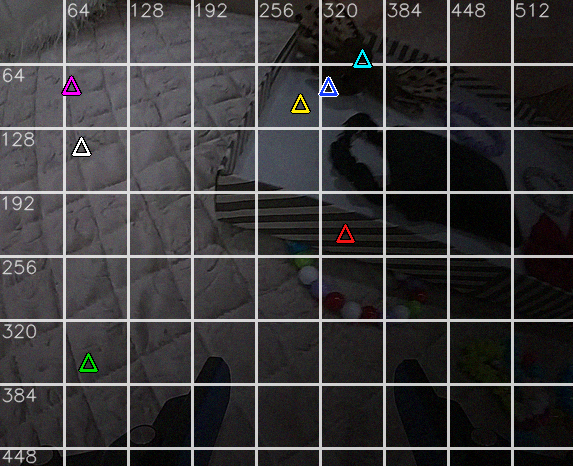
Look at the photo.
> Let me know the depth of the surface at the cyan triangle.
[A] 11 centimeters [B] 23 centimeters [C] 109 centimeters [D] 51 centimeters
B
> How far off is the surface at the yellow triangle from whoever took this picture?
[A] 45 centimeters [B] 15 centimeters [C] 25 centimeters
C
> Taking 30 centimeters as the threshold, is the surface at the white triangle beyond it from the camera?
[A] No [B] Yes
A
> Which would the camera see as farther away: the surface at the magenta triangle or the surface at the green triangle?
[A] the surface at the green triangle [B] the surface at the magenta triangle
B
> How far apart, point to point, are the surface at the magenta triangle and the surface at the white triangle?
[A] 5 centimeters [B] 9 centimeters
B
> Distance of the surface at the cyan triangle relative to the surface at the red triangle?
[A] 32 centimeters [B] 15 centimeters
B
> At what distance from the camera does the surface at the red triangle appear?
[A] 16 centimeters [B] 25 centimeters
A
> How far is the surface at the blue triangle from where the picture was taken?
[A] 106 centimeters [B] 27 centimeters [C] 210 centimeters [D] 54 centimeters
B
